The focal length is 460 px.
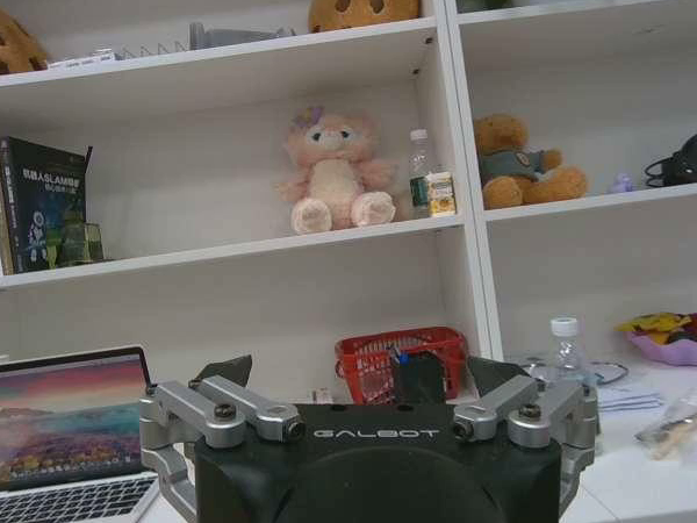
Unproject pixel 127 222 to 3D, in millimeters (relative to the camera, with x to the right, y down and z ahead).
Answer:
(-501, -88, 1013)

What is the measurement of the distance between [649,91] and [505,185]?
1.765ft

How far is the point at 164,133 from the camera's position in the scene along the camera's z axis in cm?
101.1

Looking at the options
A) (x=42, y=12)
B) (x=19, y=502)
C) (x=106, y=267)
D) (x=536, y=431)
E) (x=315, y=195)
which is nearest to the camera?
(x=536, y=431)

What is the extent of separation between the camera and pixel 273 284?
3.362ft

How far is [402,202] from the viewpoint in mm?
1013

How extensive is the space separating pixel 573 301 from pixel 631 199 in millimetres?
317

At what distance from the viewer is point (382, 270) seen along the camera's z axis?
1.033 metres

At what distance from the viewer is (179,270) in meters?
1.018

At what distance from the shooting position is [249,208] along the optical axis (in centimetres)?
102.1

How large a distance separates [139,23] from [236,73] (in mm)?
351

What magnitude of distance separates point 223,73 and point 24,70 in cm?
40.9

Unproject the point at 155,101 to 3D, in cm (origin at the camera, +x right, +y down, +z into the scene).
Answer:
(-39.8, -32.9, 92.1)

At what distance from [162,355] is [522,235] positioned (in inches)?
33.92

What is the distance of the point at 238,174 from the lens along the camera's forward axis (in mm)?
1019

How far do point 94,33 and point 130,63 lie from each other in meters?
0.346

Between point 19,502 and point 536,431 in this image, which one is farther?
point 19,502

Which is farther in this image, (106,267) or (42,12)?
(42,12)

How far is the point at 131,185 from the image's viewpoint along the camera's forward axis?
101.2cm

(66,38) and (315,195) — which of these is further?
(66,38)

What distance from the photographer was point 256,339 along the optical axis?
102.5 centimetres

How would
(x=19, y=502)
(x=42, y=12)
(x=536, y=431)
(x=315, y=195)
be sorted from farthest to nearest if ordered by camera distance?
(x=42, y=12), (x=315, y=195), (x=19, y=502), (x=536, y=431)

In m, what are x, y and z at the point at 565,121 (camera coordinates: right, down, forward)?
(0.493, -0.319, 1.040)
